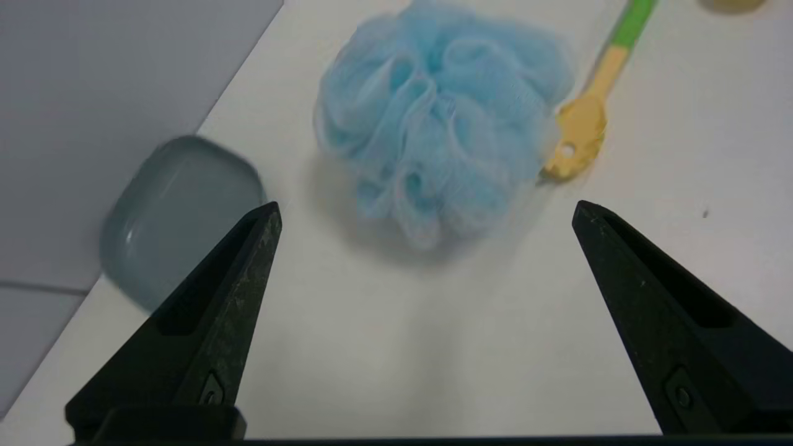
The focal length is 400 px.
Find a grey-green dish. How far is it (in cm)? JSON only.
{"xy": [176, 204], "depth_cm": 34.4}
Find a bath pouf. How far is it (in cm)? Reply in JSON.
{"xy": [437, 123], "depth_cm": 19.5}
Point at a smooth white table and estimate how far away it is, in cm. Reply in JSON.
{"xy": [396, 346], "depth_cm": 26.3}
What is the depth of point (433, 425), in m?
0.243
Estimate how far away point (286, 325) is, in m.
0.289
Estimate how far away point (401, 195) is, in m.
0.204
